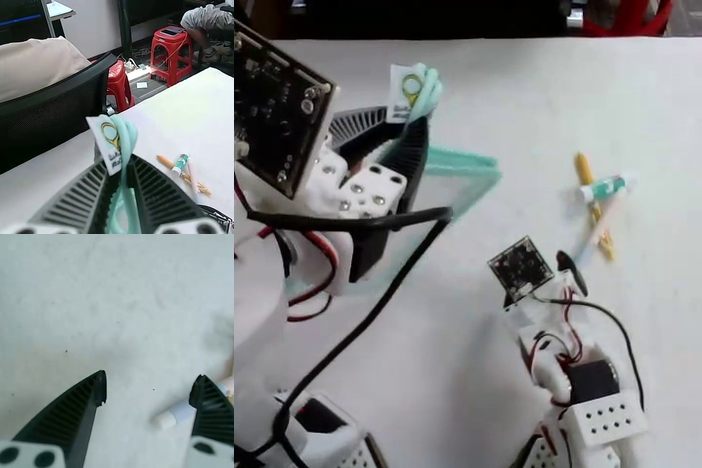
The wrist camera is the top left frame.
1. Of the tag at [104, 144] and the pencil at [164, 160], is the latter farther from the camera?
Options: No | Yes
Yes
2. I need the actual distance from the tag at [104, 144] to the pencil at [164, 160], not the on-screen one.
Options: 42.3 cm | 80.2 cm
42.3 cm
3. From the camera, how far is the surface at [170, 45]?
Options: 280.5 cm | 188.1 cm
188.1 cm
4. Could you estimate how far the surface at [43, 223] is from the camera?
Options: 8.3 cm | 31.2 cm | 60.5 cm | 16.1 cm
8.3 cm
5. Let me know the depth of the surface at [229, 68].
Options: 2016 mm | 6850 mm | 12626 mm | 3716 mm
2016 mm
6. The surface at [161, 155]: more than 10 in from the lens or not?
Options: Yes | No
Yes
